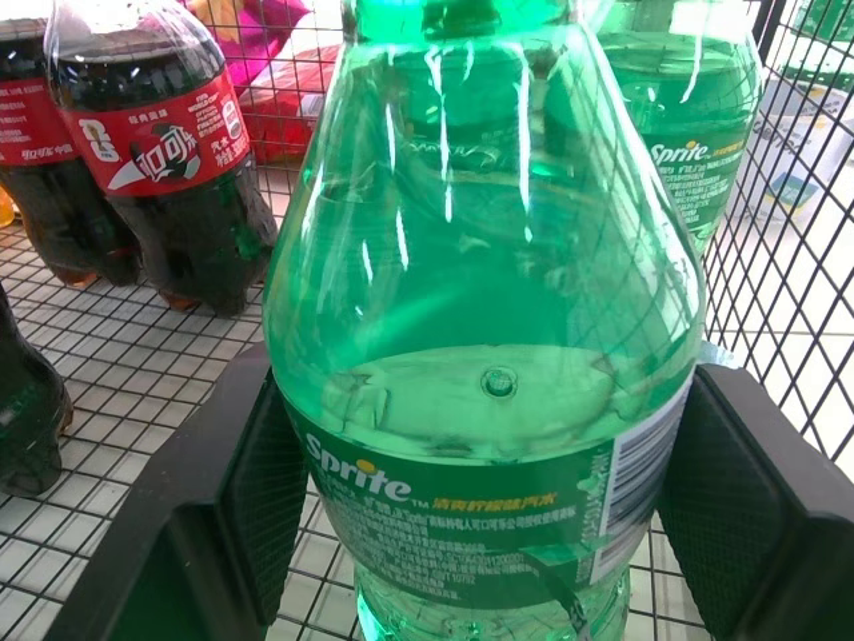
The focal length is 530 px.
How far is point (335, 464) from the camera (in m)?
0.062
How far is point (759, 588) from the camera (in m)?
0.062
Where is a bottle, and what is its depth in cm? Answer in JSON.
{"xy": [449, 461], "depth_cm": 5.6}
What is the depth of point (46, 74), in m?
0.217
